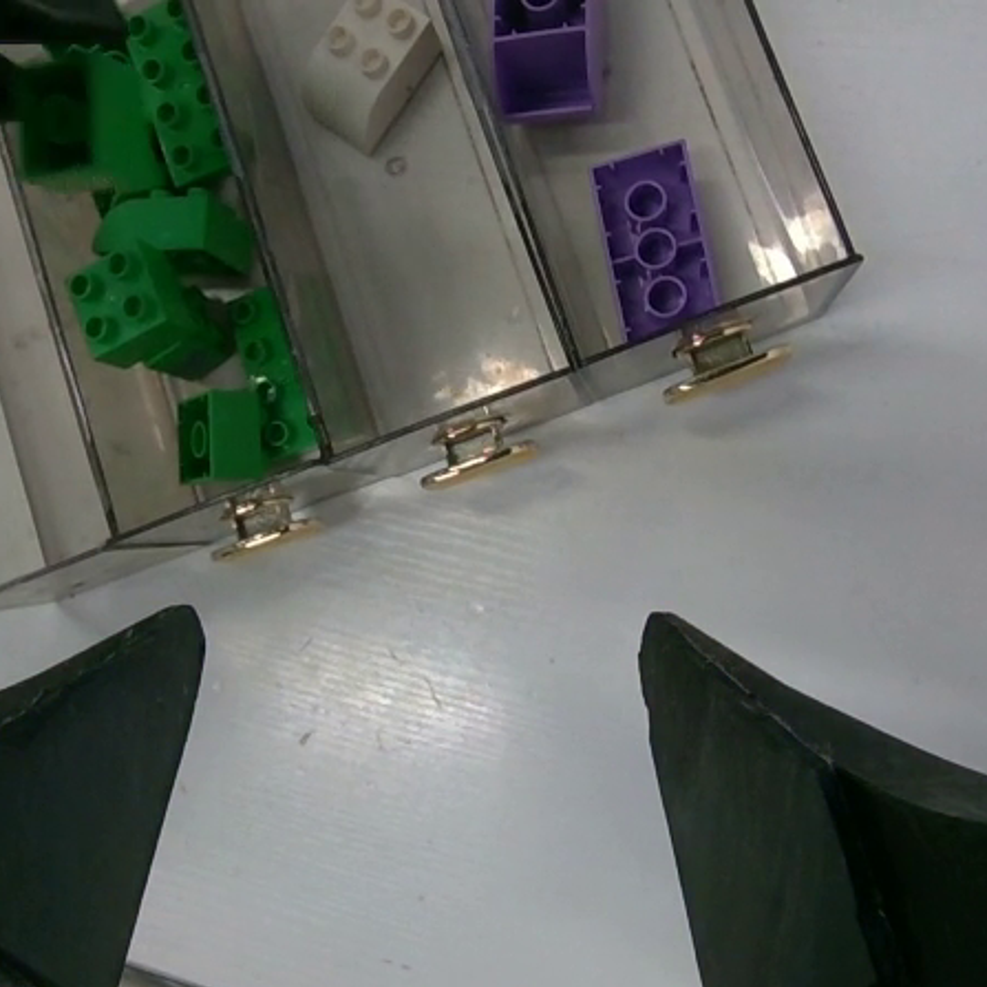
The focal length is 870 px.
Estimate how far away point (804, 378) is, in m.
0.288
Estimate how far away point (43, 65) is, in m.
0.280
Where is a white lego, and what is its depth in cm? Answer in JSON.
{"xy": [378, 49], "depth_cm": 30.0}
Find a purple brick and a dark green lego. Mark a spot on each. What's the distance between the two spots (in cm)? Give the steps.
Purple brick: at (648, 208), depth ≈ 28.5 cm
Dark green lego: at (177, 98), depth ≈ 31.3 cm
Difference across the image ≈ 17.2 cm
Depth difference = 31.3 − 28.5 = 2.8 cm
Distance = √(difference across the image² + depth difference²) = √(17.2² + 2.8²) = 17.4 cm
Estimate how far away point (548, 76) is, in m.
0.282
